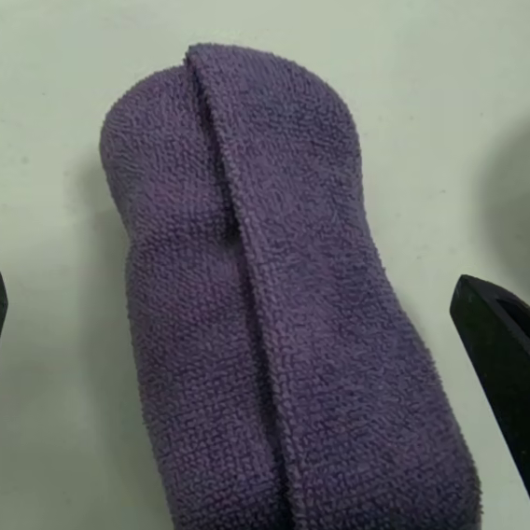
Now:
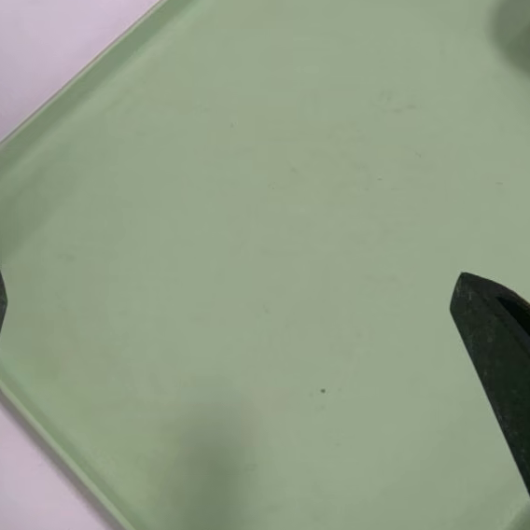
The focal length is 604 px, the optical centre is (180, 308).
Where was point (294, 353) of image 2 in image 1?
out of view
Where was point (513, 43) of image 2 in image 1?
[512, 203]
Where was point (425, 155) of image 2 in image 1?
hidden
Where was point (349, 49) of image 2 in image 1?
hidden
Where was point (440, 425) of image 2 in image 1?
out of view
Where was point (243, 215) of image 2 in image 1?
out of view
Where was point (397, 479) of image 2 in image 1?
out of view
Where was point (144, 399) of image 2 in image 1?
out of view
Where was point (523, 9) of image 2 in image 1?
out of view
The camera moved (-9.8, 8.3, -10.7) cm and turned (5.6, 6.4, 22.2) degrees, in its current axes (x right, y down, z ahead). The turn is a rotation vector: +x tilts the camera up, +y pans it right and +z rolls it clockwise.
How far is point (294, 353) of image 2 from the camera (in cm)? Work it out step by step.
Match in image 1: out of view, so can't triangulate
Estimated depth ≈ 24.1 cm
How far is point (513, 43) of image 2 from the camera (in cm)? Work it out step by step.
Match in image 1: (512, 203)
Lens distortion: small
Without the rotation = (512, 203) rotated by (-5.6, -6.4, -22.2) degrees = (377, 168)
Parallax in x = 377 − 513 = -136 px
Pixels from centre = 377 − 180 = 197 px
Depth = (focal length × move right − pixels from centre × move ahead) ÷ parallax = (604 × (-9.8) − 197 × (-10.7)) ÷ (-136) = (-5919.2 − (-2107.9)) ÷ (-136) = -3811.3 ÷ (-136) = 28.0 cm
